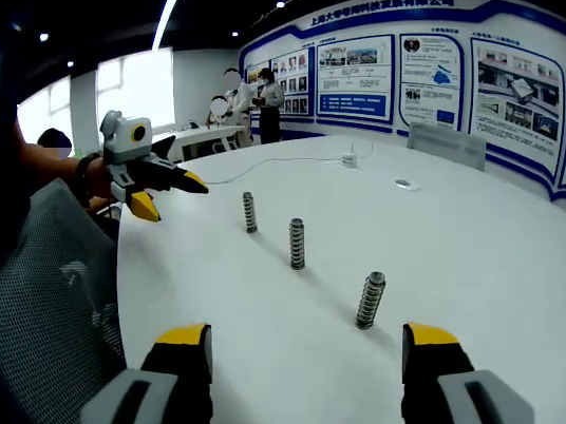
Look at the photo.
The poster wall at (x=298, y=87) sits 3.02 metres from the camera.
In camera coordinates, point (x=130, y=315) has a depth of 0.18 metres.
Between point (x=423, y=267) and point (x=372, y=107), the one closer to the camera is point (x=423, y=267).
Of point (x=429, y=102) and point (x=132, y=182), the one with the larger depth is point (x=429, y=102).
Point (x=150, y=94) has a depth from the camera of 3.32 metres.
